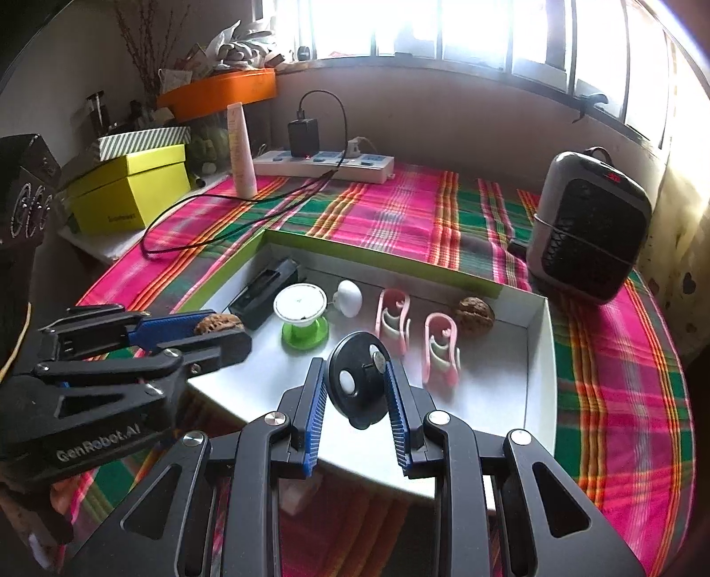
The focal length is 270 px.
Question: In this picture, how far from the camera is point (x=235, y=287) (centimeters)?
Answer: Roughly 21.5 centimeters from the viewpoint.

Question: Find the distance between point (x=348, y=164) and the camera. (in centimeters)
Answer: Roughly 38.5 centimeters.

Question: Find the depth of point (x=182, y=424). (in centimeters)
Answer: Approximately 14.0 centimeters.

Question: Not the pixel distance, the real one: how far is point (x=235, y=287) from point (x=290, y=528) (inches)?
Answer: Somewhere around 7.3 inches.

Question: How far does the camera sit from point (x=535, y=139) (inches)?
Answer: Somewhere near 14.9 inches.

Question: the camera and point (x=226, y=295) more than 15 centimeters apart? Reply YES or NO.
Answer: YES

